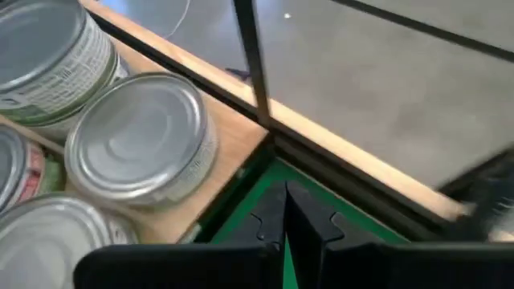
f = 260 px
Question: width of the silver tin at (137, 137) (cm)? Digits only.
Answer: 8.3

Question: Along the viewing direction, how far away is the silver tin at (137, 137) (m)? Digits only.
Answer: 0.151

